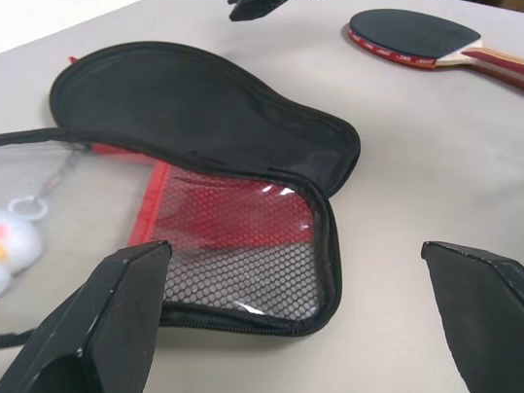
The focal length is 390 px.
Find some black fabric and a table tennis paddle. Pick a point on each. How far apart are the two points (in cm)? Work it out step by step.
Black fabric: at (438, 41), depth ≈ 48.7 cm
Table tennis paddle: at (404, 44), depth ≈ 47.6 cm
Gap in the image plane ≈ 4.8 cm
Depth gap = 48.7 - 47.6 = 1.1 cm
Straight-line distance = √(gap in the image plane² + depth gap²) = √(4.8² + 1.1²) = 4.9 cm
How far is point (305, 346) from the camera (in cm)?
20.1
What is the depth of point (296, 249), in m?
0.238
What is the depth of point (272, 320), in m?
0.202
